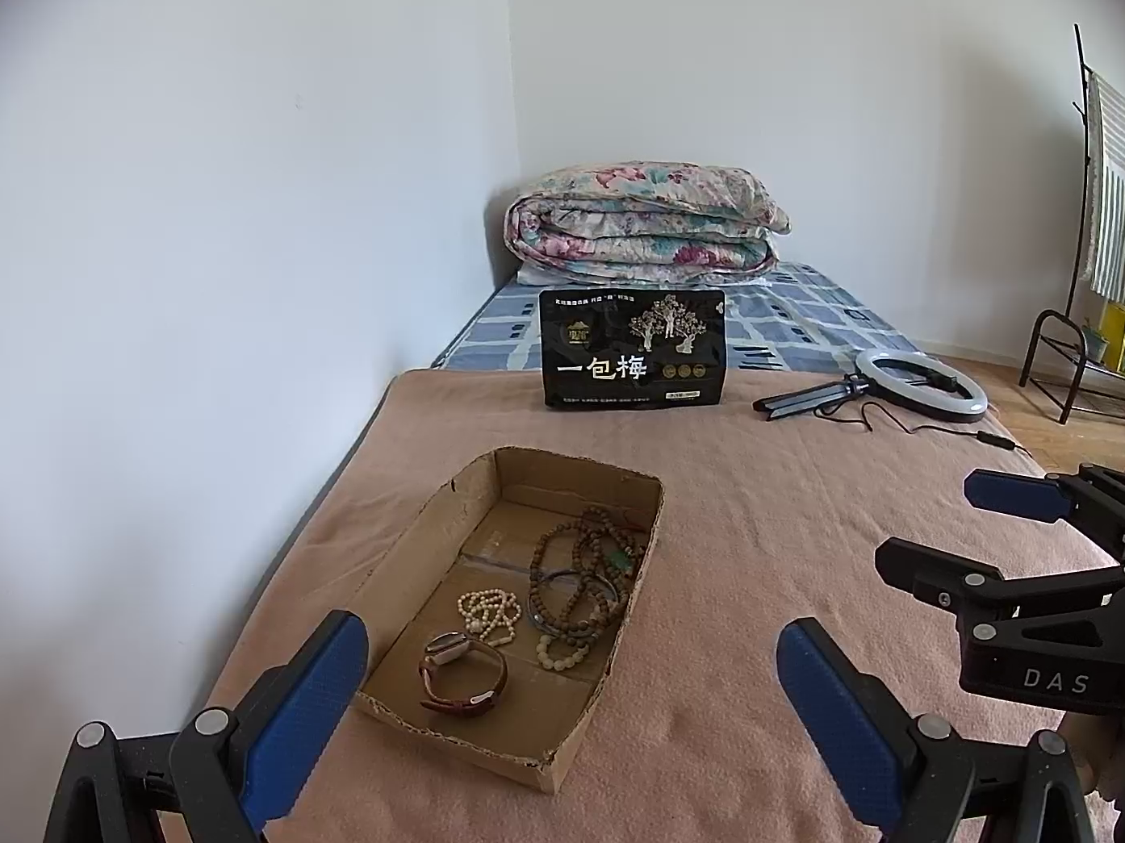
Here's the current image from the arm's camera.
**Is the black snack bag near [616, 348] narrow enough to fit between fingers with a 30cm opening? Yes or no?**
yes

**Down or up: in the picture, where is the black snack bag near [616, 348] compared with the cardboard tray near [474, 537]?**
up

